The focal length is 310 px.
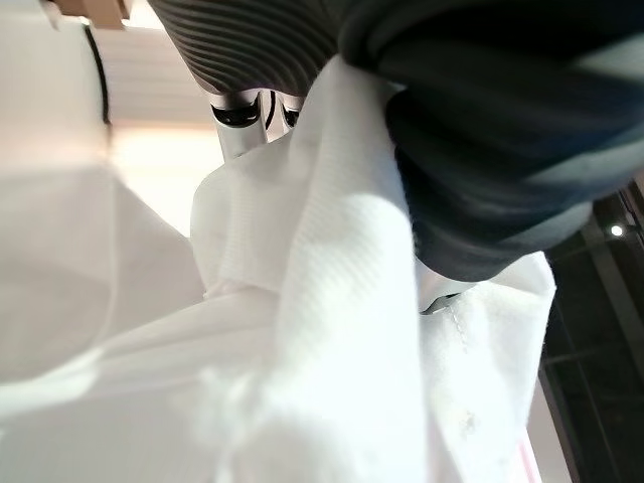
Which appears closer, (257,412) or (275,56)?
(257,412)

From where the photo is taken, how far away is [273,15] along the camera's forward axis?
11.3 centimetres

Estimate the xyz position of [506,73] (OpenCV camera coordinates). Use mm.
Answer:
(24, -25, 43)

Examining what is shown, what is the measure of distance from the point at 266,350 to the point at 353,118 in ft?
0.181

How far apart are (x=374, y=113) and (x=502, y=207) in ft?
0.101

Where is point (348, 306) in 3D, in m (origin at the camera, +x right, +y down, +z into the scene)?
(0.004, 0.009, 0.061)

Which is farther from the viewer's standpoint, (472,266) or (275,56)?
(275,56)

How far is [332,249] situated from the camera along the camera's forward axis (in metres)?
0.061

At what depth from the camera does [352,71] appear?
6.1 cm

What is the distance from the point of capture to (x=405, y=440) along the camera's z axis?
0.217ft

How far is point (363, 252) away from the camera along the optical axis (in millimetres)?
61

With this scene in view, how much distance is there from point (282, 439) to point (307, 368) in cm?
1.6

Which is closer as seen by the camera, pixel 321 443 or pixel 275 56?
pixel 321 443

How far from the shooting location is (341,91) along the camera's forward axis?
2.42 inches

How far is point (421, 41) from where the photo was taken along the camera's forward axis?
0.152 feet

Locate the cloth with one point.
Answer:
(302, 381)

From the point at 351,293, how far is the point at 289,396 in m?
0.024

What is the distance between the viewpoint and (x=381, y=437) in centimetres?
6.4
